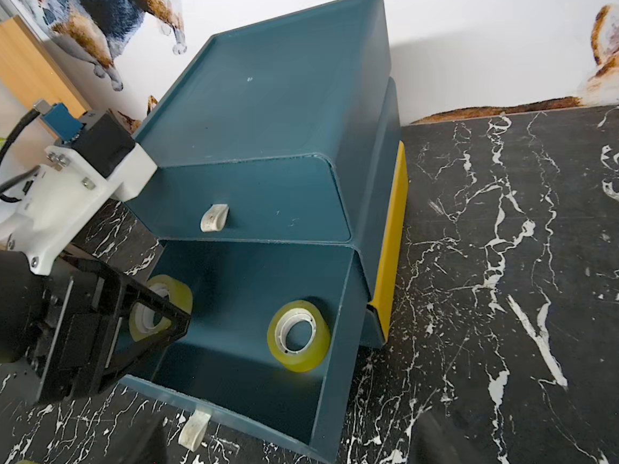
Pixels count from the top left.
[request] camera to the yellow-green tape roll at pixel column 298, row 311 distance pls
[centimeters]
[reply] Looks like 29.2 centimeters.
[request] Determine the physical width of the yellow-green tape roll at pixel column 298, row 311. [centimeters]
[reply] I'd put it at 4.8 centimeters.
